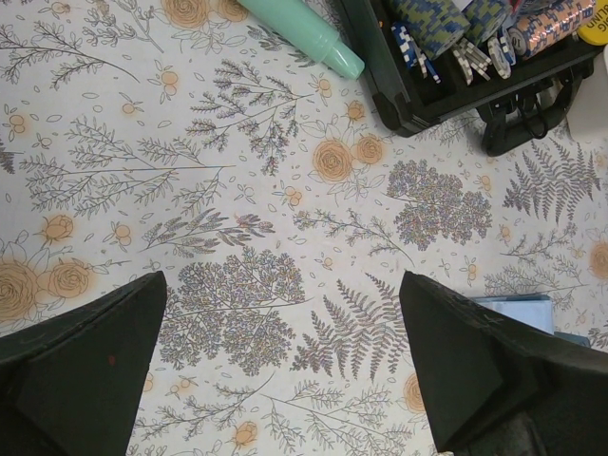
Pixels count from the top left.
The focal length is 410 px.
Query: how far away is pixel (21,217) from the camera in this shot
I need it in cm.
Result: 28.9cm
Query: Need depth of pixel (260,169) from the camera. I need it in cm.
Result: 35.4cm
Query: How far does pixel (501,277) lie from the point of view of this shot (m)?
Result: 0.440m
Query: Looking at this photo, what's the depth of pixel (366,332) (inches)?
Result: 14.9in
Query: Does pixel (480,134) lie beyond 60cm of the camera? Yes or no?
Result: no
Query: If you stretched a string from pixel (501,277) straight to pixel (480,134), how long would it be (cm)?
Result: 15.5cm
